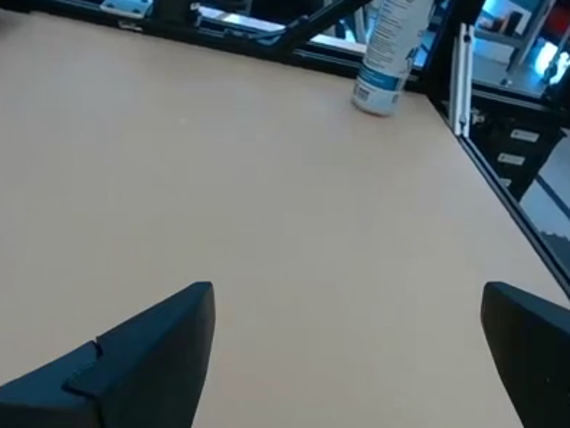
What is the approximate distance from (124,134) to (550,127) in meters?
0.625

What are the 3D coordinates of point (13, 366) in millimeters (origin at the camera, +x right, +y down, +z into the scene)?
(-125, 71, 218)

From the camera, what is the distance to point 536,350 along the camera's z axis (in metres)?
0.083

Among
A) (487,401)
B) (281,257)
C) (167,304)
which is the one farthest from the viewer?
(281,257)

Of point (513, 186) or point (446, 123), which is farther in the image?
point (513, 186)

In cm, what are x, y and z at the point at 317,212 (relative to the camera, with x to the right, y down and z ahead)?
(2.6, -0.1, 36.9)

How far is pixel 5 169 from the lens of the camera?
1.067 ft

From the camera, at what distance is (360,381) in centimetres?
25.1

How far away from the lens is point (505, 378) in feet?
0.309

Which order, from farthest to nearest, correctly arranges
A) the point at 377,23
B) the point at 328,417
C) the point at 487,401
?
the point at 377,23
the point at 487,401
the point at 328,417

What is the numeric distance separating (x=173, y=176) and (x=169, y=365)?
0.973ft

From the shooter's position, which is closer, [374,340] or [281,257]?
[374,340]

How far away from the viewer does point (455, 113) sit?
0.585 meters

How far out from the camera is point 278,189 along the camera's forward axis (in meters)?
0.382

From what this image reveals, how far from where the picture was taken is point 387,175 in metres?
0.445

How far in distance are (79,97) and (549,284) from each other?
431mm

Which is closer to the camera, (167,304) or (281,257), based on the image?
(167,304)

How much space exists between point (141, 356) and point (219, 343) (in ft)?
0.618

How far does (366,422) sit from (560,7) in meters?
4.422

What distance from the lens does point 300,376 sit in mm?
246

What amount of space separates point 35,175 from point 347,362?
245 mm

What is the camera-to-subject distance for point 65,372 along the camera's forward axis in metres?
0.065

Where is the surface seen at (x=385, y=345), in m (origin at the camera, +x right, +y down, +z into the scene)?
(0.060, 0.079, 0.275)
